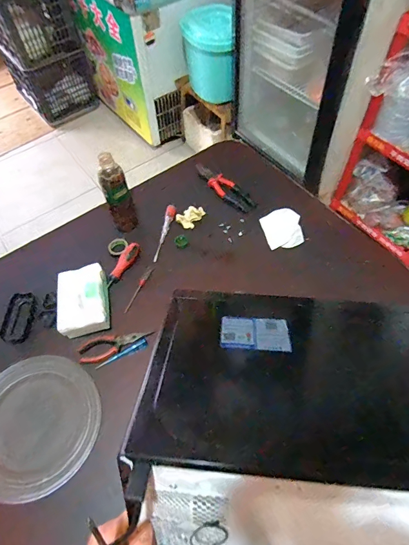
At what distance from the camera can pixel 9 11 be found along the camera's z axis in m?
2.08

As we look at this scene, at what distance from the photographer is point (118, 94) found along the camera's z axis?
7.412 ft

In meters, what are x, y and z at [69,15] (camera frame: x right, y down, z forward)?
(-0.829, -1.581, 2.207)

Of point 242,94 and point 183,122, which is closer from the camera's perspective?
point 242,94

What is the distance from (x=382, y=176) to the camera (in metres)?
1.53

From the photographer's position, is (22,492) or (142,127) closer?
(22,492)

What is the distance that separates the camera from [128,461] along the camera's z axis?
34.0 centimetres

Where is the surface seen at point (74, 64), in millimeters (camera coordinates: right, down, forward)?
(-861, -1378, 2383)

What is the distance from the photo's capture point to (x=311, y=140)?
149.7 centimetres

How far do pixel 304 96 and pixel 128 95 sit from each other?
3.704 feet

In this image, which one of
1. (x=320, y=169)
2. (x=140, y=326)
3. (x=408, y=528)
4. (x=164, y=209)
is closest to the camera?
(x=408, y=528)

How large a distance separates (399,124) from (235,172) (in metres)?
0.69

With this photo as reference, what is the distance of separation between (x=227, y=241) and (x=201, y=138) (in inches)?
52.18

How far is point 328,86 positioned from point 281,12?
33.9 cm

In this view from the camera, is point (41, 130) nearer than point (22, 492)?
No

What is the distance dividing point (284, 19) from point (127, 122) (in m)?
1.29

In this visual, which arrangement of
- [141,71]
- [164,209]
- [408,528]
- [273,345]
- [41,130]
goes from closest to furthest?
[408,528]
[273,345]
[164,209]
[141,71]
[41,130]

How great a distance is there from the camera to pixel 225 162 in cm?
100.3

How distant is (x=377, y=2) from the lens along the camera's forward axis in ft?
3.46

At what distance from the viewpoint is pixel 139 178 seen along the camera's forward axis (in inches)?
77.88

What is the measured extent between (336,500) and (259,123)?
1665 millimetres

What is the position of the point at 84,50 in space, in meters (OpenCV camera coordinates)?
(-0.781, -1.442, 2.334)

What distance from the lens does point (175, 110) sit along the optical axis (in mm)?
2106
